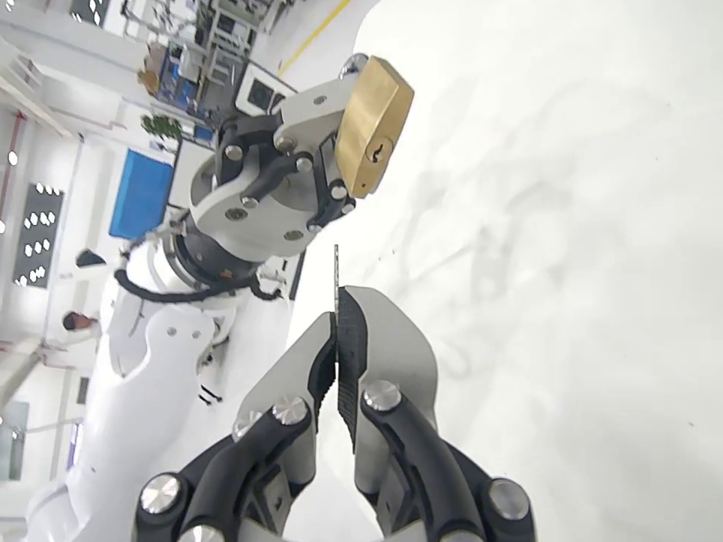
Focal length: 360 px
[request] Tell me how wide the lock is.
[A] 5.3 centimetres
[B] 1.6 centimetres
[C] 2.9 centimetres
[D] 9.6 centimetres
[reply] C
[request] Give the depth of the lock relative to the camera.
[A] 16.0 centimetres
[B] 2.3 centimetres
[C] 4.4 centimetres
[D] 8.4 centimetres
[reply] A
